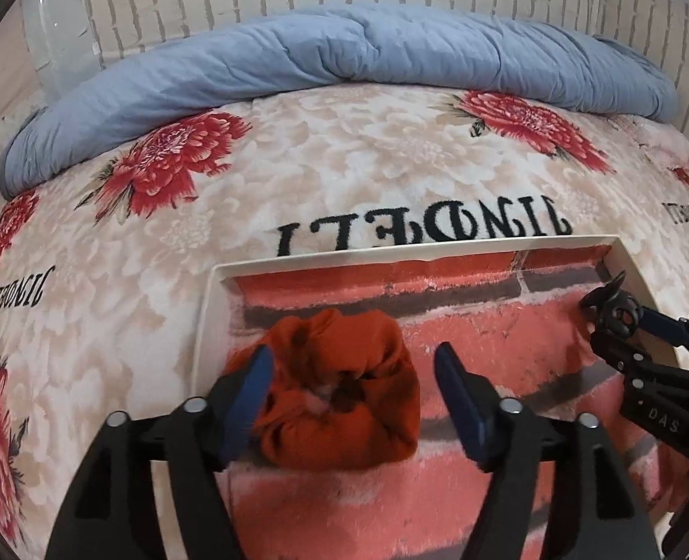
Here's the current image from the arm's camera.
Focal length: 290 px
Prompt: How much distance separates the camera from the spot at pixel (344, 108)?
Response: 0.356 m

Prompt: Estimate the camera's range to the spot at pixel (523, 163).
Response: 0.271 m

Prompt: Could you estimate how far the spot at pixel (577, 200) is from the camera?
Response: 0.235 m

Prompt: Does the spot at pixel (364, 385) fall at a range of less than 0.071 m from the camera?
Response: no

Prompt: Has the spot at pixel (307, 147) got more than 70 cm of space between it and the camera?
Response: no

